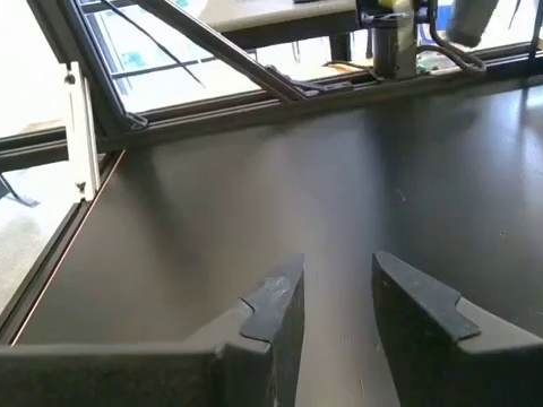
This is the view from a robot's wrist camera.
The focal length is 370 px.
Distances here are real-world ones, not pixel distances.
measured distance the point at x=394, y=25 to the point at x=388, y=159	18.5 centimeters
the point at x=294, y=211-to-point at x=180, y=129 depth gap	17.5 centimeters
the point at x=235, y=188/the point at x=394, y=25 farther from lens	the point at x=394, y=25
3D distance between the point at x=235, y=188 and the point at x=61, y=266	15.4 centimeters
the point at x=322, y=19 distance from lens	76.4 centimeters
the point at x=61, y=266 distance to camera	30.6 centimeters
